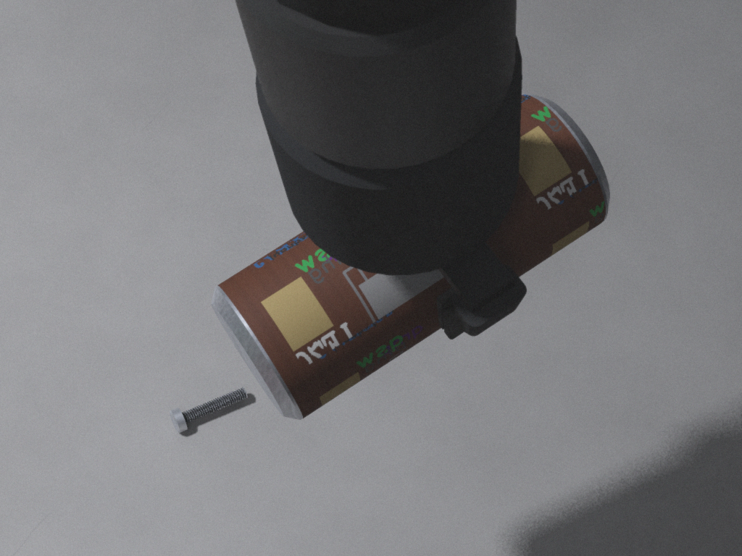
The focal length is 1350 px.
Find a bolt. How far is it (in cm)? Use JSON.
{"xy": [204, 409], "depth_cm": 63.4}
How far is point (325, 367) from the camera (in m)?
0.43
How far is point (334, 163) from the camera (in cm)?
34.3
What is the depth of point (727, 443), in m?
0.65
